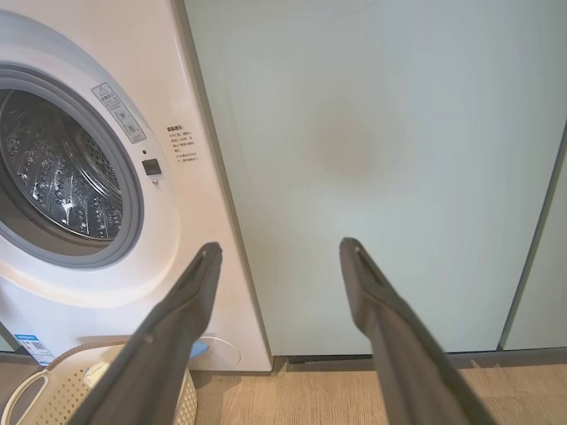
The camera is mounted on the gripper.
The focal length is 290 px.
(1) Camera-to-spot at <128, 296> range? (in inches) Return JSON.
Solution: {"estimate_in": 20.9}
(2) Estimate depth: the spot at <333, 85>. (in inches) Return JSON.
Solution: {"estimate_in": 12.6}
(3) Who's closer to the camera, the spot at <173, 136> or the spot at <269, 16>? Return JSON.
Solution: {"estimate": "spot at <269, 16>"}
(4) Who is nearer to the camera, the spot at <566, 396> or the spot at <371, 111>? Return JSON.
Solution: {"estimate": "spot at <371, 111>"}
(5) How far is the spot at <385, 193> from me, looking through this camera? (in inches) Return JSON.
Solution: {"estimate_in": 14.9}
